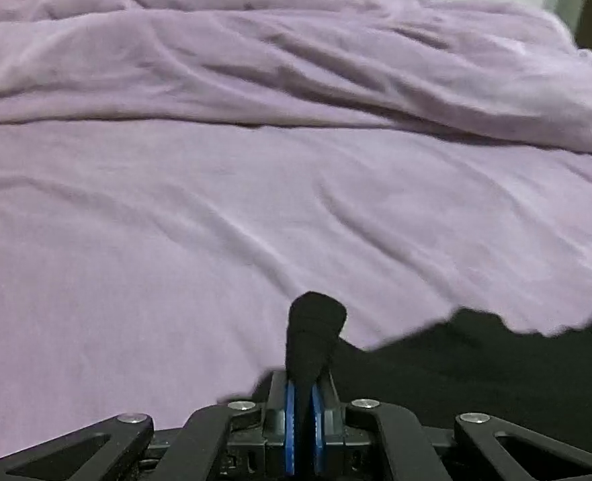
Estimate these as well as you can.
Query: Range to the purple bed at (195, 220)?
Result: about 42.3 cm
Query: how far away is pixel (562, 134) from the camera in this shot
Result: about 70.9 cm
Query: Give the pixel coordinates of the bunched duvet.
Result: (296, 52)
